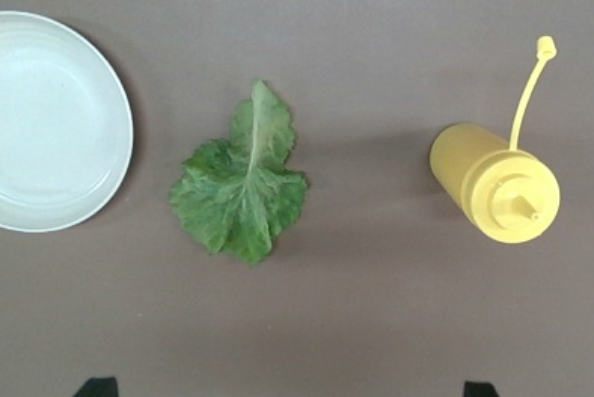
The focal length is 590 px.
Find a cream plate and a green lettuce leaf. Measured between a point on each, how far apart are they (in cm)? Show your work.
Cream plate: pixel (21, 127), depth ≈ 54.1 cm
Green lettuce leaf: pixel (235, 196), depth ≈ 55.0 cm
Offset in the image plane ≈ 20.9 cm
Depth offset = 55.0 − 54.1 = 0.9 cm
Total distance = √(offset in the image plane² + depth offset²) = √(20.9² + 0.9²) = 20.9 cm
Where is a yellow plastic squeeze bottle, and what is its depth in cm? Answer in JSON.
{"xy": [507, 192], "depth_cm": 38.7}
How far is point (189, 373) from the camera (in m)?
0.607
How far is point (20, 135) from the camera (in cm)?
54.2
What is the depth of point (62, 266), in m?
0.578
